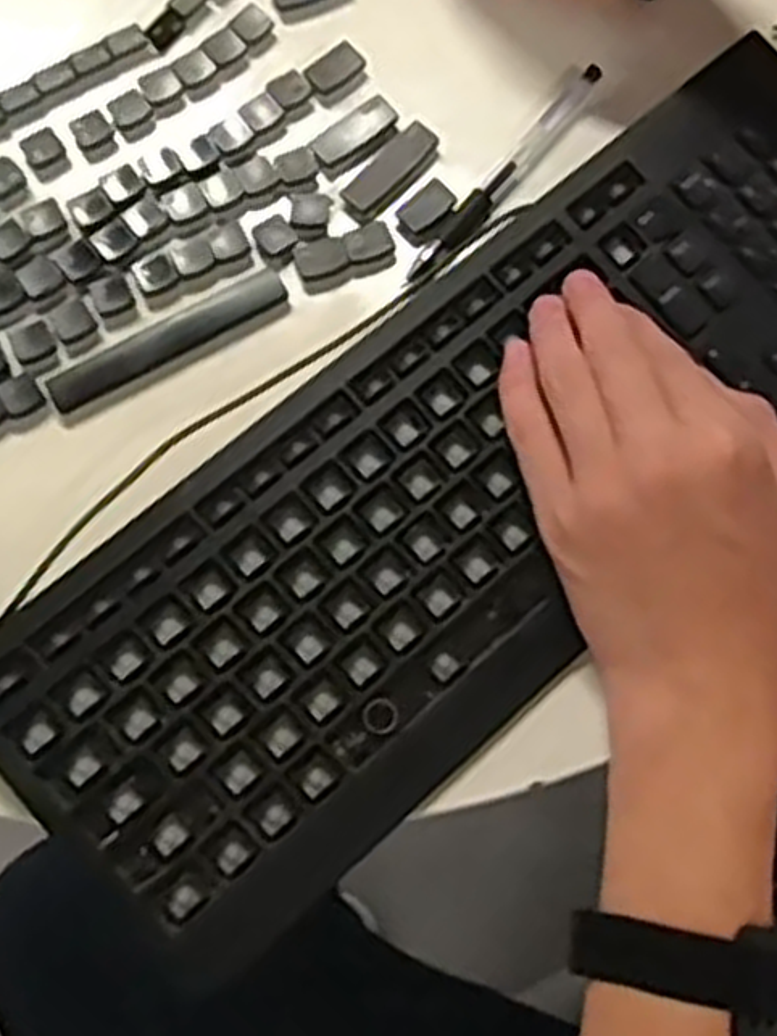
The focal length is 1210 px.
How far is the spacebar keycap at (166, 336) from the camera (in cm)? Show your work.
Edge pixels: (49, 403), (285, 285)
Real size across the line of sight ≈ 10.5 cm
Size in the image = √((285 − 49)² + (403 − 285)²) = 264 px
Distance from the camera = focal length × real size / size in the image = 1210 × 10.5 / 264 = 48.1 cm
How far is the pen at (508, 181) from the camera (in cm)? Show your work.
Edge pixels: (599, 67), (411, 288)
Real size across the line of sight ≈ 12.3 cm
Size in the image = √((599 − 411)² + (288 − 67)²) = 290 px
Distance from the camera = focal length × real size / size in the image = 1210 × 12.3 / 290 = 51.3 cm
